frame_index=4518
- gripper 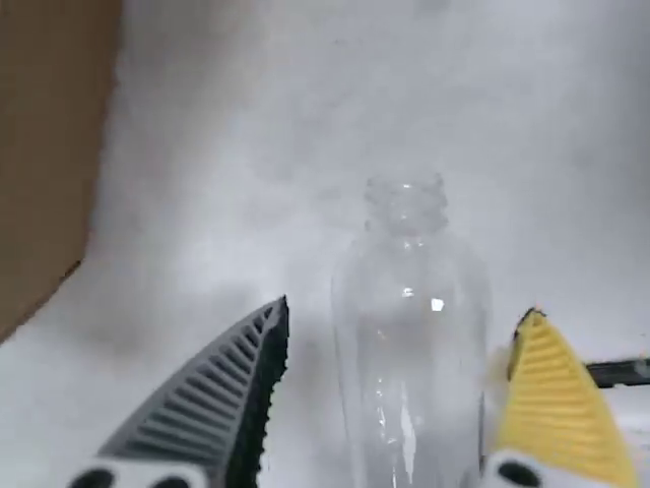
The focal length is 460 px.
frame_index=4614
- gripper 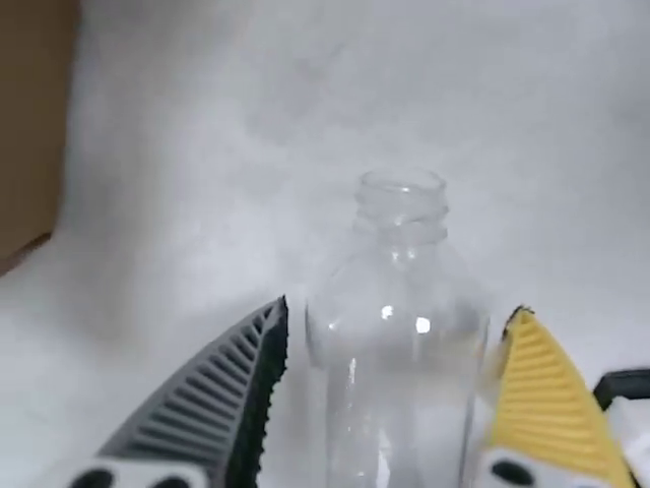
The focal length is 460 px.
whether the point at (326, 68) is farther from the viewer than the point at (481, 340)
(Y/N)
N
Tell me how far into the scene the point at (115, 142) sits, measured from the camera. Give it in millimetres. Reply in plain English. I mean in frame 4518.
That's 123 mm.
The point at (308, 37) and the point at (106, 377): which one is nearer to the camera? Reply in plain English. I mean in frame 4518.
Going with the point at (308, 37).
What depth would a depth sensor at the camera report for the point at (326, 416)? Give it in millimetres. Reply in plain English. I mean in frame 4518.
It's roughly 170 mm from the lens.
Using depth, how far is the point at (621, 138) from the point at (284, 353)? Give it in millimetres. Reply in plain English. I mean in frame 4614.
I'd say 97 mm.
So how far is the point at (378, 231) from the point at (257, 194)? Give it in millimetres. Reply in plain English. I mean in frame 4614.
They're about 33 mm apart.
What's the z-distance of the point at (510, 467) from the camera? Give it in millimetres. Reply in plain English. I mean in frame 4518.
70 mm.
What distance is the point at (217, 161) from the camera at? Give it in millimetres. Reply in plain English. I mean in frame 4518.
It's about 126 mm away.
